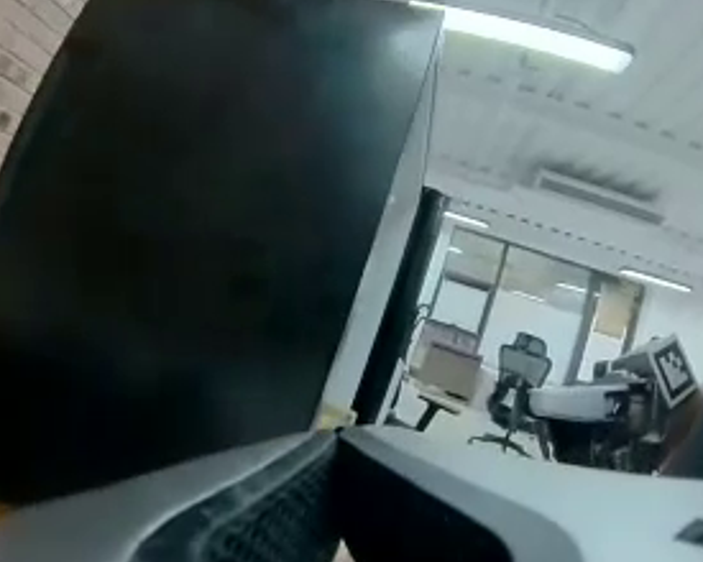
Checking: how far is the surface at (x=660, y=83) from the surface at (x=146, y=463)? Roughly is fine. 334 cm.
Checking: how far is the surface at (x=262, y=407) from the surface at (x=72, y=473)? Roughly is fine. 16 cm.
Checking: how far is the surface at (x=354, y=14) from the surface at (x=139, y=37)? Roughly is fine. 18 cm.
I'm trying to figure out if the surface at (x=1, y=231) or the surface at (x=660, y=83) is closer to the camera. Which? The surface at (x=1, y=231).
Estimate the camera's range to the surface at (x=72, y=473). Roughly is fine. 23 cm.
